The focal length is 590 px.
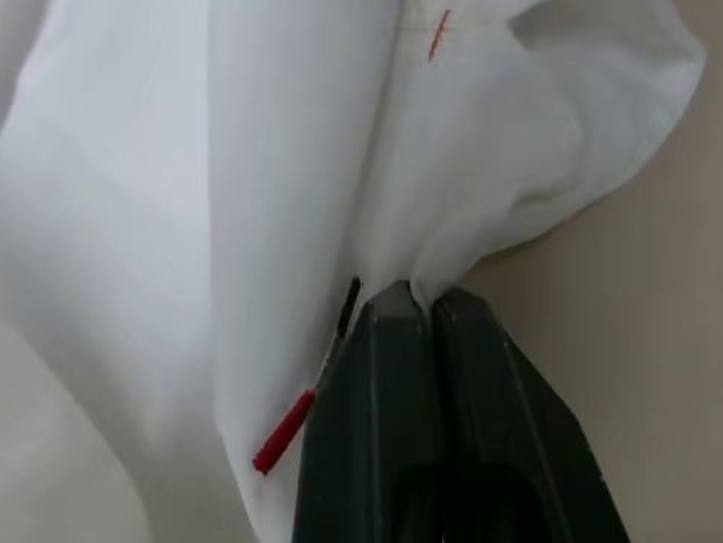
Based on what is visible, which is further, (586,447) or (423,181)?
(423,181)

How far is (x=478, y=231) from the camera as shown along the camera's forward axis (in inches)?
3.64

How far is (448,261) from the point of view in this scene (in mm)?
90

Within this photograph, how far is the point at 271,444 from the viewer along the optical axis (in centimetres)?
8.5

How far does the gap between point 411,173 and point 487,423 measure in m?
0.045

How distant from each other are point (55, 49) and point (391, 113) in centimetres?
8.7

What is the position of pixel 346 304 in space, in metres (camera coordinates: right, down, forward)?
(-0.002, 0.005, 0.089)

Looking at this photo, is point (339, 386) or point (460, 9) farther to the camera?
point (460, 9)

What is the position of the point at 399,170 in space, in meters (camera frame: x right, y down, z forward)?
(0.006, -0.016, 0.095)

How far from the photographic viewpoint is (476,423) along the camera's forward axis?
2.50 inches

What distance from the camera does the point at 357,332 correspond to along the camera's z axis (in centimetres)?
7.5

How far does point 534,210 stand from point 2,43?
0.414 feet

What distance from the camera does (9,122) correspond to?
137 millimetres

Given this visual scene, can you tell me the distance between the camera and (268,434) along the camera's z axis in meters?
0.088

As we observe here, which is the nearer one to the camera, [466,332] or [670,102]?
[466,332]

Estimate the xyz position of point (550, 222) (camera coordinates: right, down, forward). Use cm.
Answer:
(3.3, -0.8, 9.9)

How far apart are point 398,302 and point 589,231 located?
0.043 m

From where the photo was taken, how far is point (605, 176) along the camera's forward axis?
0.324ft

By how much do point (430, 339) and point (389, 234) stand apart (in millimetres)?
22

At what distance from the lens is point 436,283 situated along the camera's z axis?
8.8cm

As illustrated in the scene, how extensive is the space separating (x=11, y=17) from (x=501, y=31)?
0.113m
